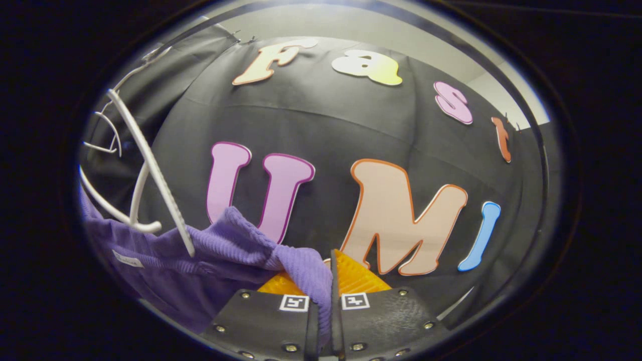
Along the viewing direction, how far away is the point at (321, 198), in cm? 34.0 centimetres.
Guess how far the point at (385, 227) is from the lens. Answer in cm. 31.0 centimetres.
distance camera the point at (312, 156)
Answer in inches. 13.8 inches.
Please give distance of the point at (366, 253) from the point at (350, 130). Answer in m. 0.321 metres.
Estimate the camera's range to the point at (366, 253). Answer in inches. 12.4 inches.
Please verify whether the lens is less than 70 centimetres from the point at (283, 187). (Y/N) Y.
